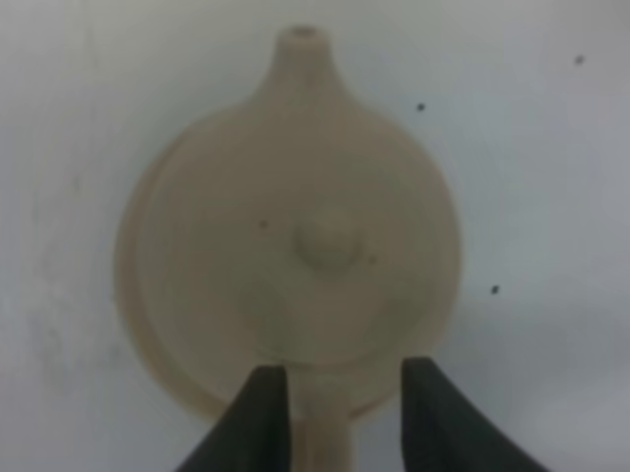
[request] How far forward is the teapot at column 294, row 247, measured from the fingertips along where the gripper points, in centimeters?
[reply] 8.9 cm
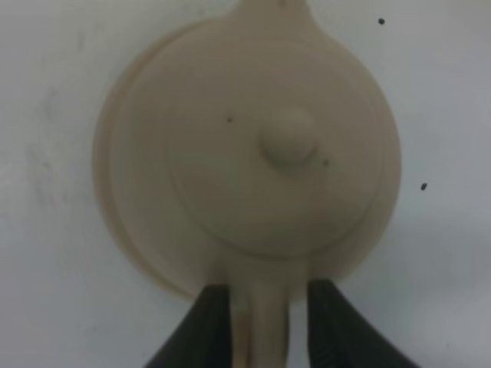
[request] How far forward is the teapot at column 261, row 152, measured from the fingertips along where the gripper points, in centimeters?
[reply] 4.5 cm
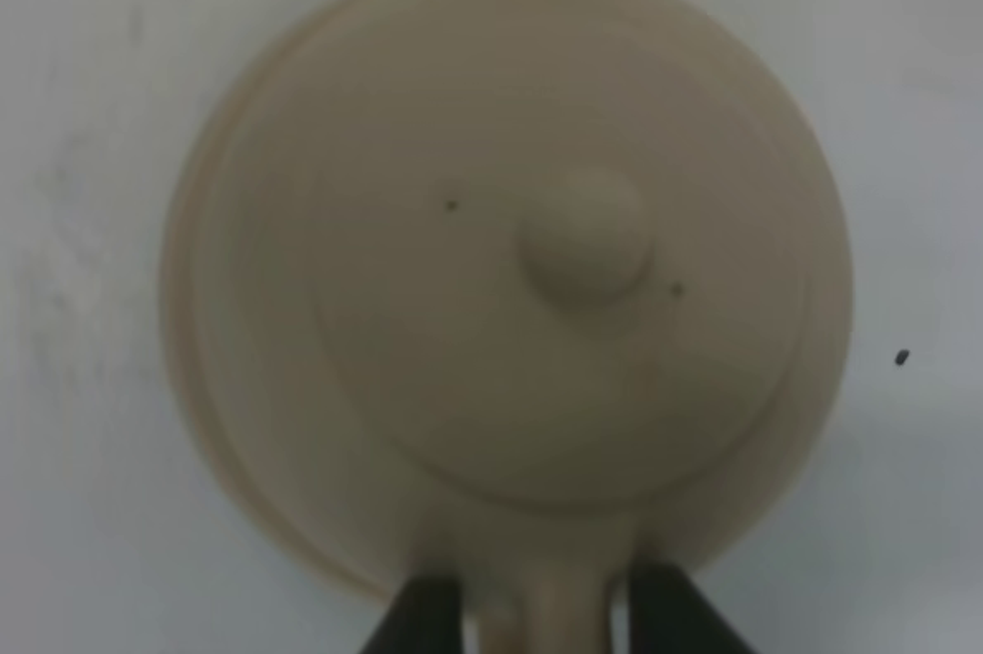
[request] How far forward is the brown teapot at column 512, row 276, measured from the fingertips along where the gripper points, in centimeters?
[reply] 5.6 cm
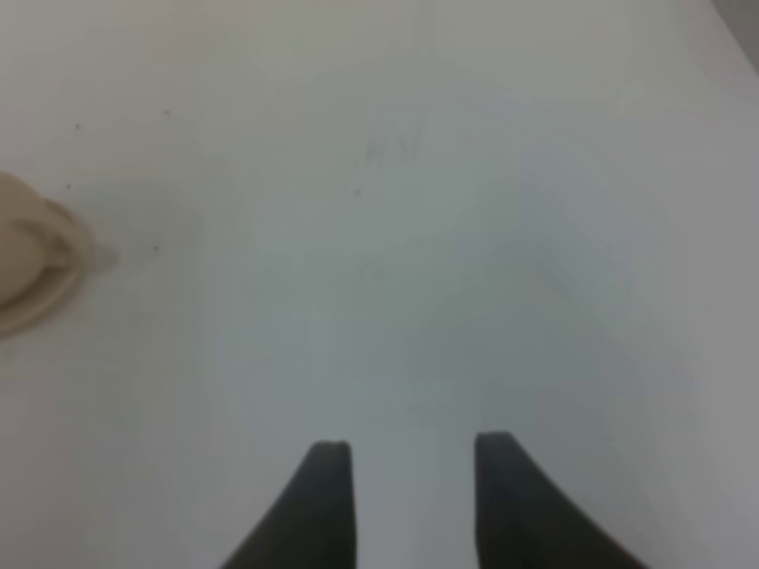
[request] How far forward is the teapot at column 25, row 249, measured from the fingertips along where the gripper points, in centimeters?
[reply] 29.9 cm
